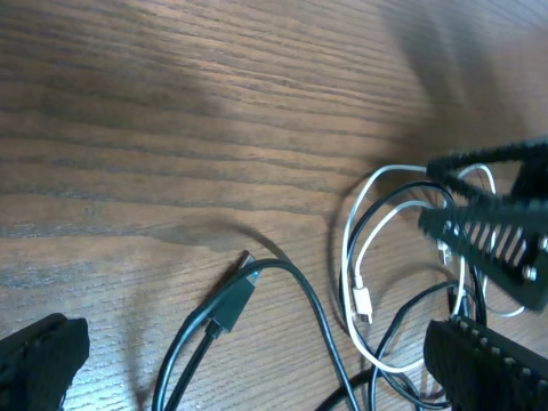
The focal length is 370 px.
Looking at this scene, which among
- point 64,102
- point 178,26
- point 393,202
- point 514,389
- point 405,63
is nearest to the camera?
point 514,389

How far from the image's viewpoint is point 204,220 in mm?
186

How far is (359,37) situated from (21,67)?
0.215 metres

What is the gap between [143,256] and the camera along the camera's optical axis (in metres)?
0.167

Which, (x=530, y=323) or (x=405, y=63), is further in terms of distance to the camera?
(x=530, y=323)

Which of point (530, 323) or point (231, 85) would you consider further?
point (530, 323)

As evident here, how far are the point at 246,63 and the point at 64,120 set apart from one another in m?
0.102

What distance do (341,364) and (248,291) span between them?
84mm

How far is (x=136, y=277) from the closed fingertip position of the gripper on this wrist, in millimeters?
90

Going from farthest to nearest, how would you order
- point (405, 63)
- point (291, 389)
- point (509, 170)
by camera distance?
point (509, 170) > point (405, 63) > point (291, 389)

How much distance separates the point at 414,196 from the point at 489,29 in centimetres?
23.4

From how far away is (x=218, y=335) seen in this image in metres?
0.184

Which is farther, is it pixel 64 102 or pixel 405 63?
pixel 405 63

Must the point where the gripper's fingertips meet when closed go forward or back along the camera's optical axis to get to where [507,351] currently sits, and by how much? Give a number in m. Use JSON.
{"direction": "back", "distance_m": 0.017}

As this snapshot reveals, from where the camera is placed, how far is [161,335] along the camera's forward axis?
0.170 m

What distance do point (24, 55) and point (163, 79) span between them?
5.8 centimetres

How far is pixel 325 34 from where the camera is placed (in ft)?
0.812

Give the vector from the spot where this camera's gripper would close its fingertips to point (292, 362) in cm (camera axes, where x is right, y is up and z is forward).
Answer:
(1.6, -5.7, 11.9)

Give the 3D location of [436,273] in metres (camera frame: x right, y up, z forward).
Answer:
(0.133, -0.055, 0.308)

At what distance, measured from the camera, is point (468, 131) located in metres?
0.353

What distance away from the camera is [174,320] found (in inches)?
6.85

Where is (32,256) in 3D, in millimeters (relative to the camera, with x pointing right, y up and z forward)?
(-95, -20, 141)

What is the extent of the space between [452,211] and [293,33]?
0.143 m

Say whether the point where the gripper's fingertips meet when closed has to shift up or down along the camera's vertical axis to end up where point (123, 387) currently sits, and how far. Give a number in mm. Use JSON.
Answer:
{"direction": "down", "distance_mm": 46}

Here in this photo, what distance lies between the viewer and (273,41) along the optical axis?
0.722 ft

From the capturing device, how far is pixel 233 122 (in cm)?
20.0

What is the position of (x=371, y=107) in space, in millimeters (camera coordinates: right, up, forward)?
(70, 71, 271)
